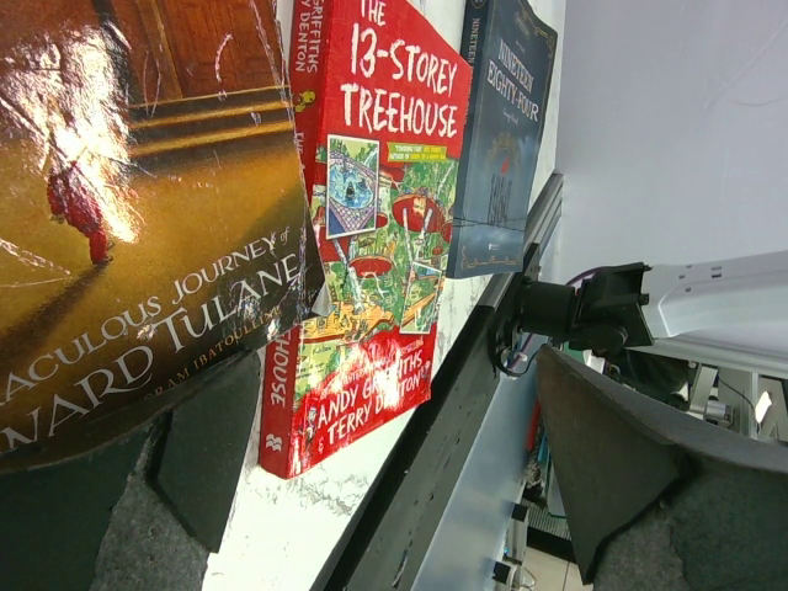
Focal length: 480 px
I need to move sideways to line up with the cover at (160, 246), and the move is 5.5 cm to the left.
